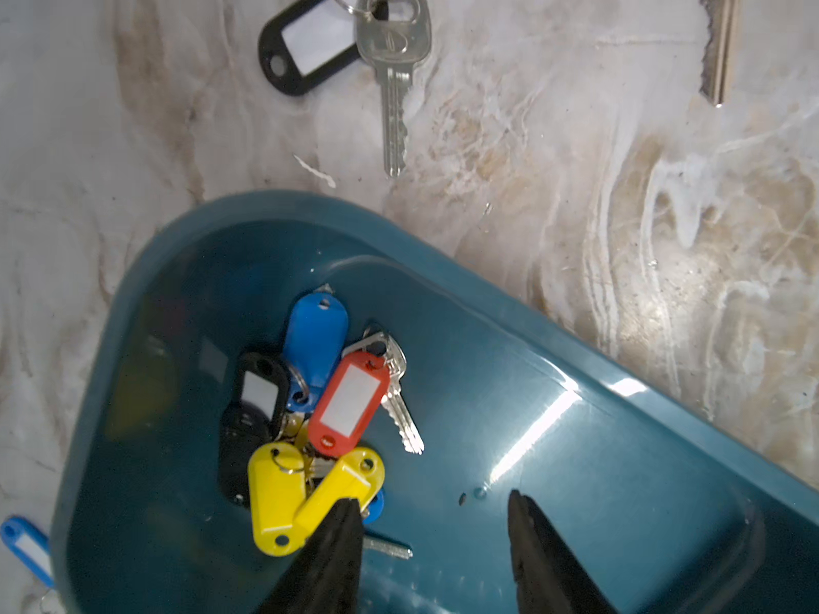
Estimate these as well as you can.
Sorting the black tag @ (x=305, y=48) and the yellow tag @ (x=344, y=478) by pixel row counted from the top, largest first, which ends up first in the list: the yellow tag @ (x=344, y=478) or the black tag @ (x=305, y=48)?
the yellow tag
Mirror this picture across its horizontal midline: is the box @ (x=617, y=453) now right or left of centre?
right
